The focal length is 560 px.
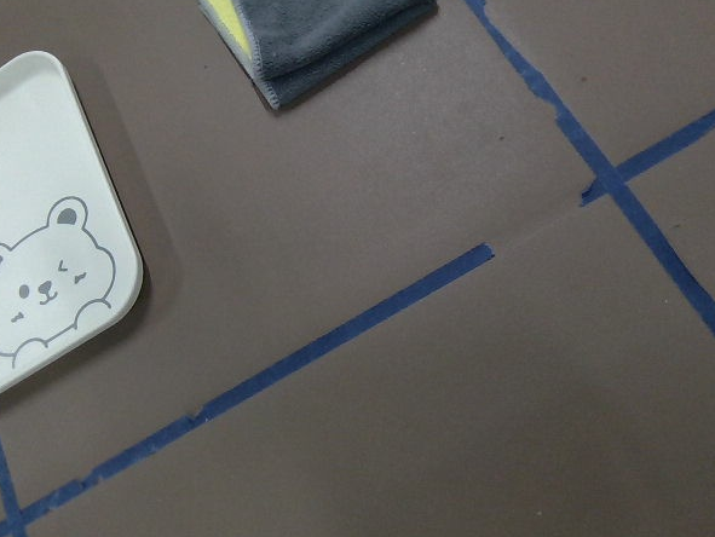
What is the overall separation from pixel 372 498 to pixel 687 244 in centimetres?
20.5

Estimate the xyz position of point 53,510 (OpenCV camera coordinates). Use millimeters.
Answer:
(-180, 144, 330)

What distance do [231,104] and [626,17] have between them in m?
0.242

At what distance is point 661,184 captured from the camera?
29.1cm

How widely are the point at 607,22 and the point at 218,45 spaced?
245mm

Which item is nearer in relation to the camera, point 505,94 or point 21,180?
point 505,94

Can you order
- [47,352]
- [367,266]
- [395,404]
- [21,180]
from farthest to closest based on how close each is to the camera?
[21,180] → [47,352] → [367,266] → [395,404]

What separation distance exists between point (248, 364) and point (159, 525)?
102 millimetres

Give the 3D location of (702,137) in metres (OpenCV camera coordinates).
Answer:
(0.179, -0.068, 0.291)

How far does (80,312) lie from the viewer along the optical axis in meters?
0.354

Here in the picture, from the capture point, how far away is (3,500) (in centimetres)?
34.0

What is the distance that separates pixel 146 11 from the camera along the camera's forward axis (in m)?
0.402

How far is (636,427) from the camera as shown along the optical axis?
26.9 centimetres

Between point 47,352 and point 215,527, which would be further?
point 47,352

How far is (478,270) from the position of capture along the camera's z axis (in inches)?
11.93

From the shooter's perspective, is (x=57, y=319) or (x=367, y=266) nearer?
(x=367, y=266)

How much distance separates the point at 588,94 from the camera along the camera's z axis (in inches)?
12.22

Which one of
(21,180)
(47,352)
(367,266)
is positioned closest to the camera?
(367,266)

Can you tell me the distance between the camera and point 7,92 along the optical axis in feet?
1.353

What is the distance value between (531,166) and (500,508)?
0.179 meters

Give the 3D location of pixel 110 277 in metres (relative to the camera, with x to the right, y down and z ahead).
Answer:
(-0.157, 0.006, 0.355)

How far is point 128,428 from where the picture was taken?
0.331m

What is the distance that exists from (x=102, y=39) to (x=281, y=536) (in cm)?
36.0
